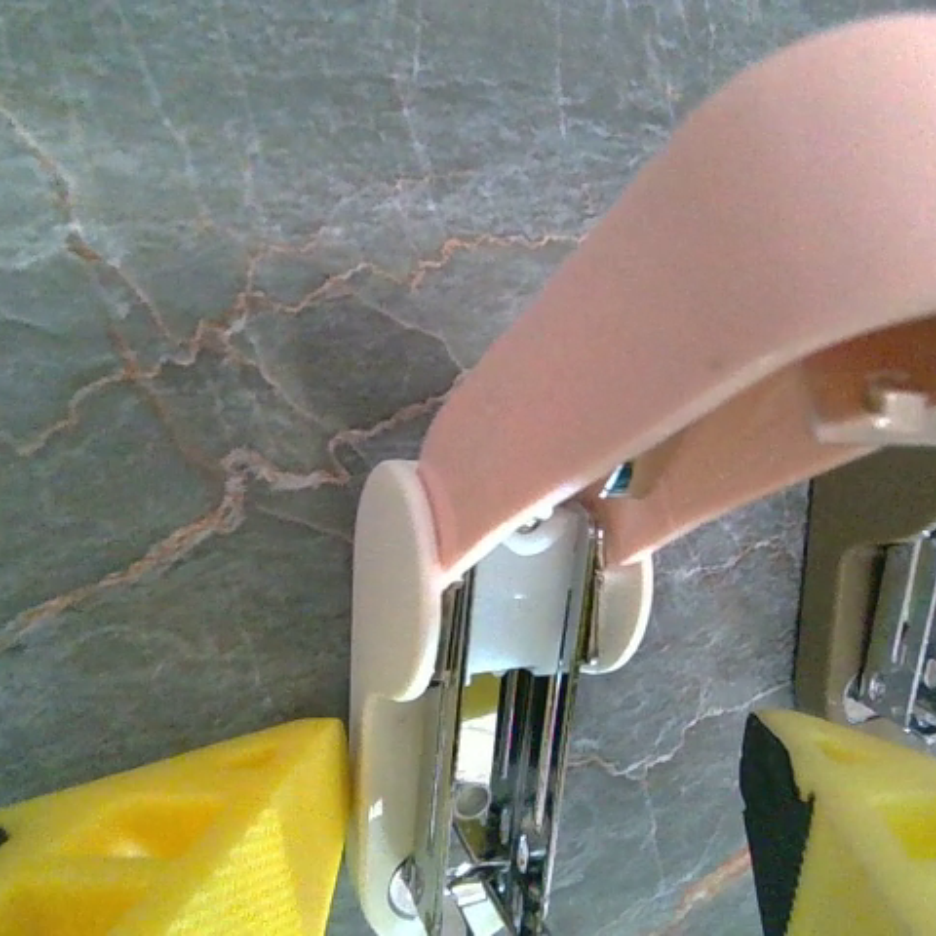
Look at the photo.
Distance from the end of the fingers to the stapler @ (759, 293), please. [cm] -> 7.3 centimetres
